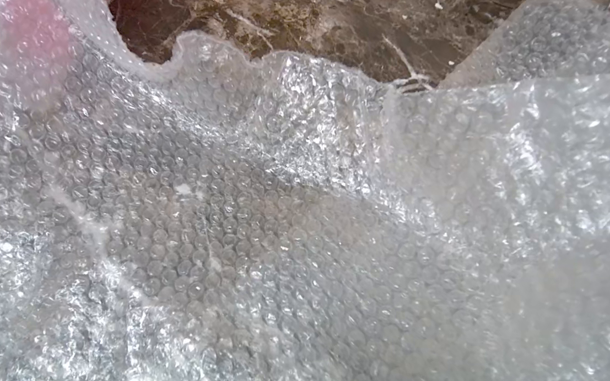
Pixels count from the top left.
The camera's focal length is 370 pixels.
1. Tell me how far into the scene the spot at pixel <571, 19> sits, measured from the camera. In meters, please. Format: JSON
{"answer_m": 0.262}
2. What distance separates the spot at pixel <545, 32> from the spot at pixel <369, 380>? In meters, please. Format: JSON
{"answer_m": 0.238}
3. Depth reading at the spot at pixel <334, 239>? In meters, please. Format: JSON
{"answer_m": 0.228}
